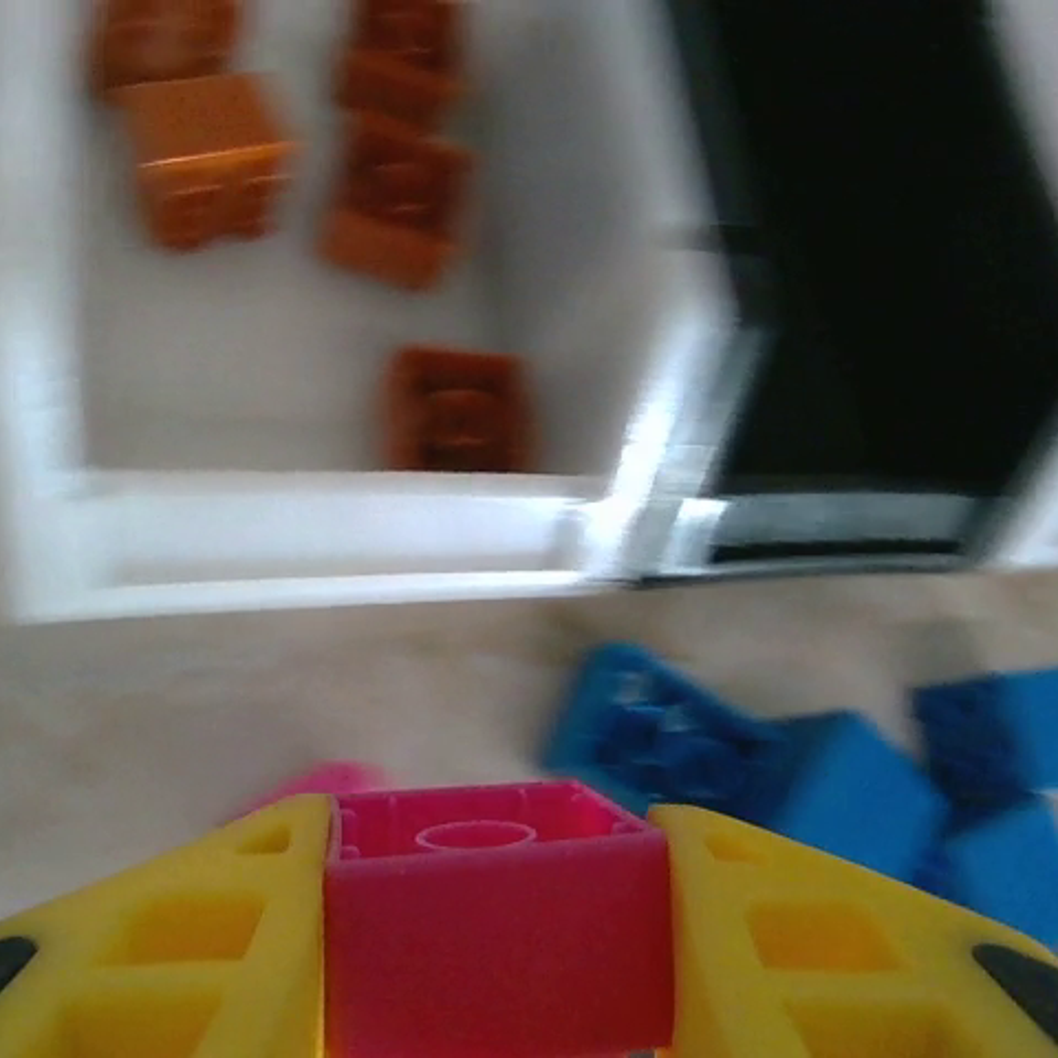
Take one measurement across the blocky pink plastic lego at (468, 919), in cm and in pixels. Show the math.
Physical span ~ 2.8 cm
Edge pixels: (325, 919), (671, 919)
Apparent span = 671 - 325 = 346 px
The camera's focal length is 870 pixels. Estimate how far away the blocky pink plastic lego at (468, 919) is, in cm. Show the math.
Depth = focal length * physical span / apparent span = 870 * 2.8 / 346 = 7.0 cm
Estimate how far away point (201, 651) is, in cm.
18.4
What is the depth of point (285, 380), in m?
0.207
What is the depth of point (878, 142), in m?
0.261
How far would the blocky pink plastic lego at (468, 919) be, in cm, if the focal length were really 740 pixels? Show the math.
Depth = focal length * physical span / apparent span = 740 * 2.8 / 346 = 6.0 cm
